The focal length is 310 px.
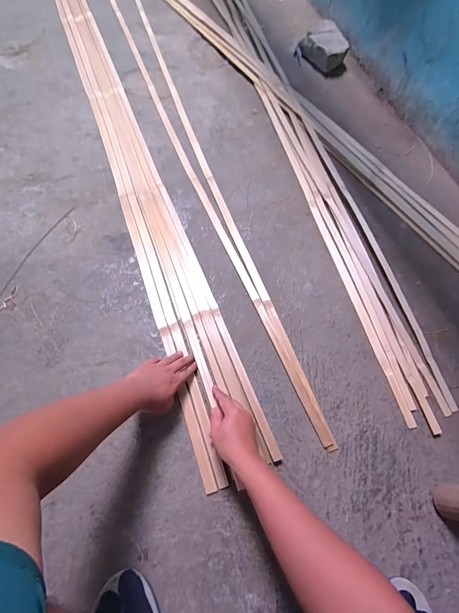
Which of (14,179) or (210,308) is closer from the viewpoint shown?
(210,308)

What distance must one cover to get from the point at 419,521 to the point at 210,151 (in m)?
1.051

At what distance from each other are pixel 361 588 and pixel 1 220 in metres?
1.045

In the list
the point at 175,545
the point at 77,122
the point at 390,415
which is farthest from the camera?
the point at 77,122

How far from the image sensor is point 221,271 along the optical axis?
79.8 centimetres

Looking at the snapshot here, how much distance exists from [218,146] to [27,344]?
0.768 metres

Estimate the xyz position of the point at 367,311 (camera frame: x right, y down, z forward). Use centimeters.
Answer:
(33.3, 1.6, 74.9)

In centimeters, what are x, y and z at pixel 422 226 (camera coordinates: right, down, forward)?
(51.8, -20.9, 85.1)

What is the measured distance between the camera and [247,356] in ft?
2.277

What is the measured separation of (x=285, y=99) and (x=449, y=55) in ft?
1.445

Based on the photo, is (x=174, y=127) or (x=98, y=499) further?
(x=174, y=127)

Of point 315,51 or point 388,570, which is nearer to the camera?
point 388,570

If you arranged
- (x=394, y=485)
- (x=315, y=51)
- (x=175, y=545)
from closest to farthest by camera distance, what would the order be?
(x=175, y=545) → (x=394, y=485) → (x=315, y=51)

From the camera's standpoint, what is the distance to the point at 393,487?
1.907 feet

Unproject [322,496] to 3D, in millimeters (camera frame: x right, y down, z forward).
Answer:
(178, 366, 569)

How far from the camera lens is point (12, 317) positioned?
70.5 cm

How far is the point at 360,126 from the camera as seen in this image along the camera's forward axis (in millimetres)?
1040

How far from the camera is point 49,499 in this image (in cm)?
53.5

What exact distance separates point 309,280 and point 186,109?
0.715 m

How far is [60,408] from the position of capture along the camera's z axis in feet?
1.146

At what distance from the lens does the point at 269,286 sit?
2.565 feet

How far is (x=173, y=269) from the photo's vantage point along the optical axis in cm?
78.2

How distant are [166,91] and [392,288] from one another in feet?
3.119
